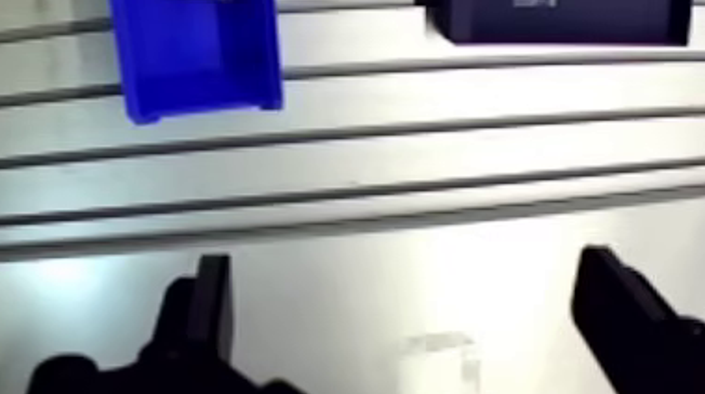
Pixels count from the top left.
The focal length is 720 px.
Input: The black tray at (503, 13) from the blue bin at (186, 67), distance in mm?
Output: 239mm.
Input: What depth does the camera see the black tray at (503, 13) at in mm?
Output: 520mm.
Input: Checking: how far is the blue bin at (186, 67) from my camera right now in mm?
Output: 501mm.
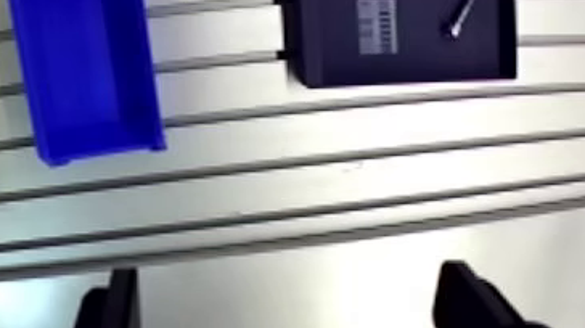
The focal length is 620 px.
Input: The blue bin at (81, 52) from the surface at (412, 12), distance in mm?
Output: 300mm.
Input: What depth does the camera see the white label at (381, 26) at in mm?
Output: 550mm.
Input: Checking: how far is the surface at (397, 253) from my camera right now in mm?
Output: 610mm.
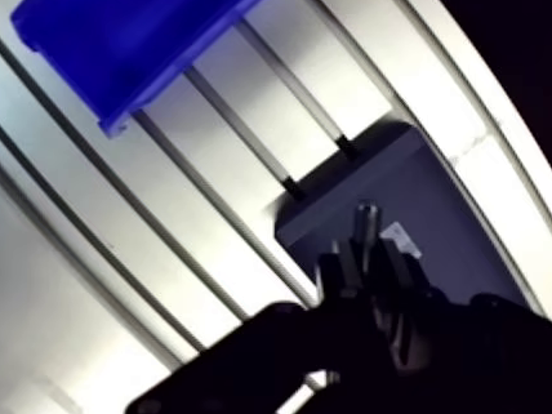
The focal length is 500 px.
Input: The surface at (522, 78) from the tray at (431, 195), distance in mm?
Output: 1109mm.
Input: What depth does the camera see the tray at (431, 195) at in mm?
Output: 360mm.
Input: Checking: how far is the surface at (423, 256) from my camera right now in mm?
Output: 374mm.
